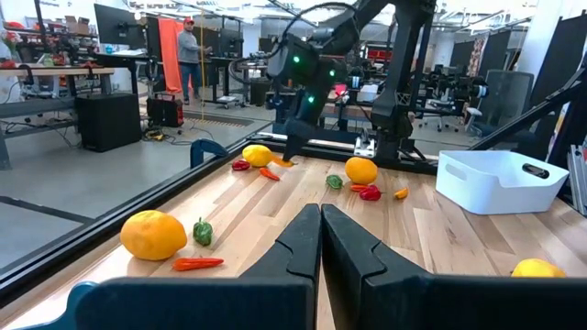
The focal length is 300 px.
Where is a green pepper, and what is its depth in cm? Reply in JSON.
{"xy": [203, 227], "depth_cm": 39.7}
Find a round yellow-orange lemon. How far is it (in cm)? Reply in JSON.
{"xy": [153, 236], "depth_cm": 33.9}
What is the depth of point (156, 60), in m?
4.02
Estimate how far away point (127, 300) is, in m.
0.03
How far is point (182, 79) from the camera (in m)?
4.41
